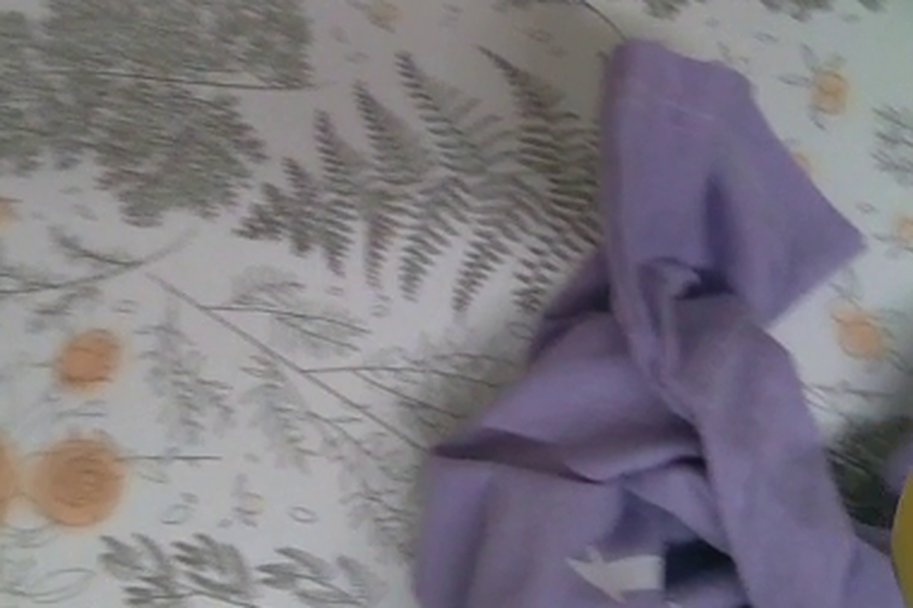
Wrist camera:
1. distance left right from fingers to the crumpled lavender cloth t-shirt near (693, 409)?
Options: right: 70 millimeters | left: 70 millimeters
right: 70 millimeters
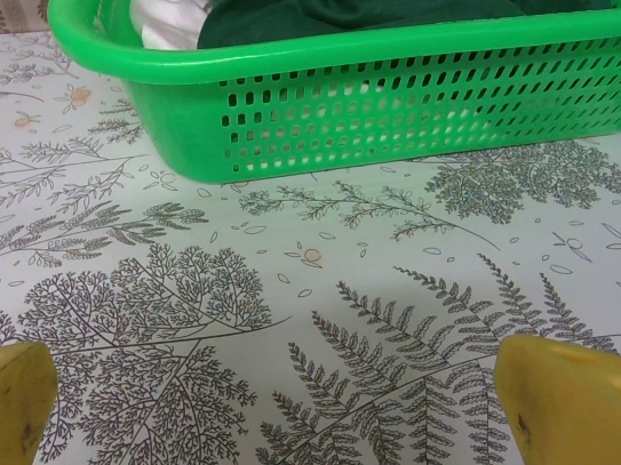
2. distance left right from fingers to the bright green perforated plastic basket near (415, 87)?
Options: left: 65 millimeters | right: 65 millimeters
right: 65 millimeters
